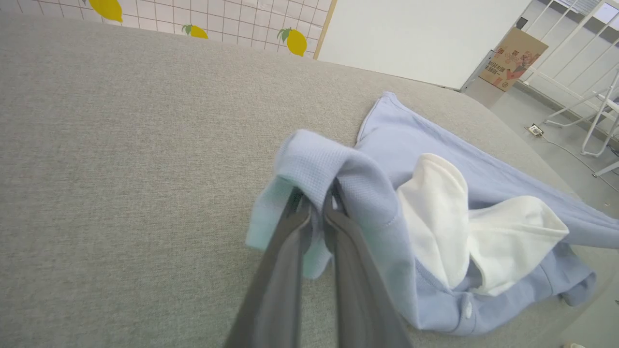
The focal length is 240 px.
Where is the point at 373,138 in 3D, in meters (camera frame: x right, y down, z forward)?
(0.078, -0.033, 0.287)

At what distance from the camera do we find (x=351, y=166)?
3.87 inches

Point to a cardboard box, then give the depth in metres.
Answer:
(513, 58), 2.294 metres

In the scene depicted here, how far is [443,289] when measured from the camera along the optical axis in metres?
0.175

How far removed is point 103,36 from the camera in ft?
0.889

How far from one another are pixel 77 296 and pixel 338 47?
1.147 meters

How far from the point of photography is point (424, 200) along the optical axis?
180 millimetres

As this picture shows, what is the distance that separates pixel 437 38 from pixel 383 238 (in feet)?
4.597

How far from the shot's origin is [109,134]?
0.182 meters

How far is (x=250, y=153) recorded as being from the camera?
215 millimetres

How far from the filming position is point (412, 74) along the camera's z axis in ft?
4.263

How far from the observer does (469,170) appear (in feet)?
1.050

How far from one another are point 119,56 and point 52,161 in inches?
6.10

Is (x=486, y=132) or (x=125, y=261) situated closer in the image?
(x=125, y=261)

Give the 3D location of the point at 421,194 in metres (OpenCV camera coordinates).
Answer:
(0.087, 0.022, 0.182)

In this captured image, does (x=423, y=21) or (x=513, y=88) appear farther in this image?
(x=513, y=88)

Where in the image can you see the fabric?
(329,165)

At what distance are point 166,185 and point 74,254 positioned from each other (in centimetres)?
6.4

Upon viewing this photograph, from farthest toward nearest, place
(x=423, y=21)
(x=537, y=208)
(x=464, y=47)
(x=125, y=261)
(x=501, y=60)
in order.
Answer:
(x=501, y=60)
(x=464, y=47)
(x=423, y=21)
(x=537, y=208)
(x=125, y=261)
